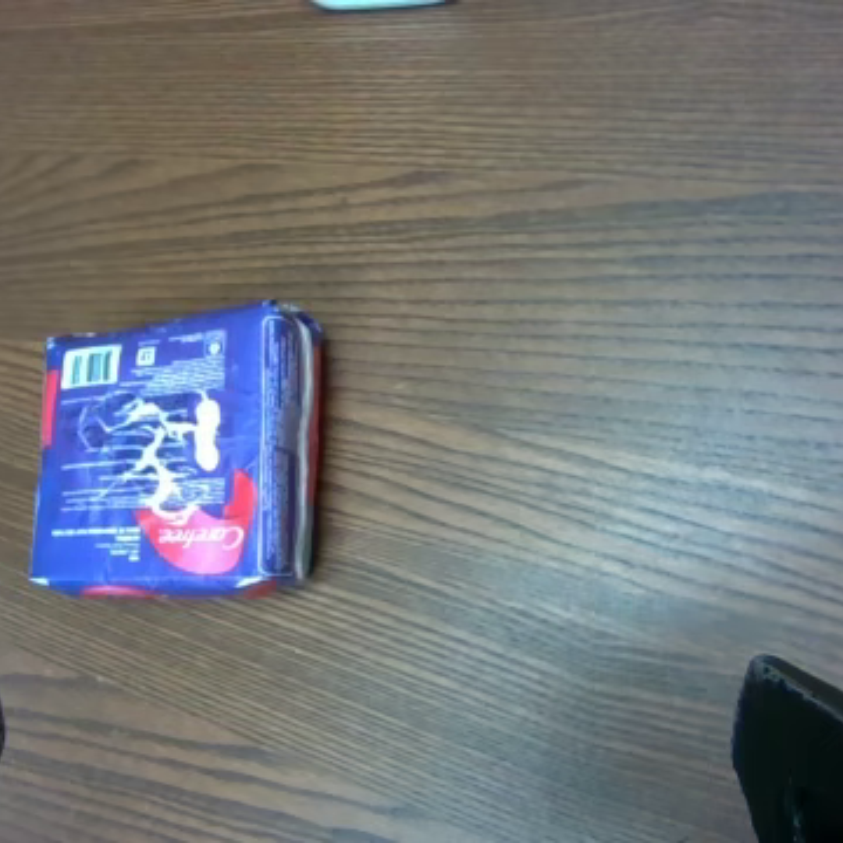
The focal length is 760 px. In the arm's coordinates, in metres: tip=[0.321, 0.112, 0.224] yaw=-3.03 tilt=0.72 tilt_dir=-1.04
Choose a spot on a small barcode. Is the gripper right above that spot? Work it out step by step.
Small barcode: pixel (92, 364)
Spot straight below the gripper: (558, 622)
Offset right in the picture ≈ -0.197 m
Offset up in the picture ≈ 0.112 m
Picture right, in the arm's axes = (cos(yaw), sin(yaw)) = (cos(-3.03), sin(-3.03)) = (-0.994, -0.111)
Picture up, in the arm's axes = (-sin(yaw), cos(yaw)) = (0.111, -0.994)
Move = offset right × picture right + offset up × picture up = -0.197 × (-0.994, -0.111) + 0.112 × (0.111, -0.994) = (0.208, -0.089) m
Target = tip + move = (0.321, 0.112) + (0.208, -0.089) = (0.529, 0.023) m
Distance to move = √(0.208² + (-0.089)²) = 0.226 m
Lined up (within 0.02 m)? 0.226 ≥ 0.02, so no
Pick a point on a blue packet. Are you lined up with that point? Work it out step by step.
Blue packet: pixel (179, 399)
Spot straight below the gripper: (558, 622)
Offset right in the picture ≈ -0.148 m
Offset up in the picture ≈ 0.091 m
Picture right, in the arm's axes = (cos(yaw), sin(yaw)) = (cos(-3.03), sin(-3.03)) = (-0.994, -0.111)
Picture up, in the arm's axes = (-sin(yaw), cos(yaw)) = (0.111, -0.994)
Move = offset right × picture right + offset up × picture up = -0.148 × (-0.994, -0.111) + 0.091 × (0.111, -0.994) = (0.157, -0.074) m
Target = tip + move = (0.321, 0.112) + (0.157, -0.074) = (0.478, 0.038) m
Distance to move = √(0.157² + (-0.074)²) = 0.174 m
Lined up (within 0.02 m)? 0.174 ≥ 0.02, so no
